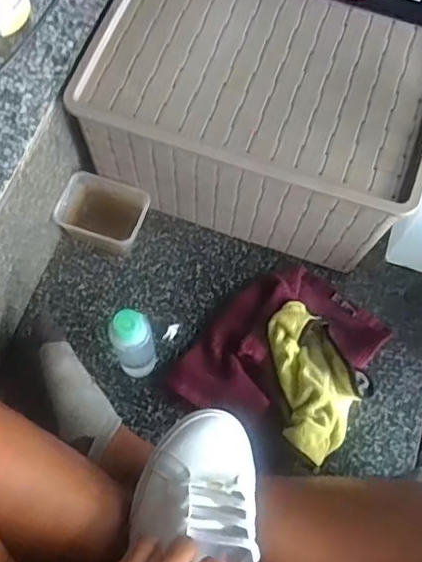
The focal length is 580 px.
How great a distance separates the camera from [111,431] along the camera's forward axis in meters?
0.603

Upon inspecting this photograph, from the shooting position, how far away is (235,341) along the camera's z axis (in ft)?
2.235

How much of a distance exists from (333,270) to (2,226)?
16.26 inches

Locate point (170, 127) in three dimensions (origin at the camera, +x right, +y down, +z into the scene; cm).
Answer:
(-4.4, -16.5, 62.6)

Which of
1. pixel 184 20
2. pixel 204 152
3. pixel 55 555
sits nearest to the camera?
pixel 55 555

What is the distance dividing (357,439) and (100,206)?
43.7 cm

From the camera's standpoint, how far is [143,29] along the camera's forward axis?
67.6cm

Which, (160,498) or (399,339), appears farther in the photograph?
(399,339)

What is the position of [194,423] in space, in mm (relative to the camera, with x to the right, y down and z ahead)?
(-16, 132, 527)

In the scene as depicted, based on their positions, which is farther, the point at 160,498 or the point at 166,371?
the point at 166,371

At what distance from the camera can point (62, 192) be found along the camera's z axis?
71.4cm

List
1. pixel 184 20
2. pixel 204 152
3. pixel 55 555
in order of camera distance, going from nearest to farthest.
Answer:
pixel 55 555 < pixel 204 152 < pixel 184 20

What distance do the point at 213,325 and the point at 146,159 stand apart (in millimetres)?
211

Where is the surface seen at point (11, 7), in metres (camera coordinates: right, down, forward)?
(-0.208, -0.284, 0.606)

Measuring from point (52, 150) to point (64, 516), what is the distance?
1.310 feet

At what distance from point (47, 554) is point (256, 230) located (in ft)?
1.442

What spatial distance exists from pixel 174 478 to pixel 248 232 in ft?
1.160

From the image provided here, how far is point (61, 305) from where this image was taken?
716 mm

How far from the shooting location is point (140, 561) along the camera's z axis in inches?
15.13

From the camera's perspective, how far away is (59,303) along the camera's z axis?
717mm

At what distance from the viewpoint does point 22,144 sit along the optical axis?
0.600m

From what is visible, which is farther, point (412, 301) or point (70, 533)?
point (412, 301)

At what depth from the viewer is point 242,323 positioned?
26.88 inches
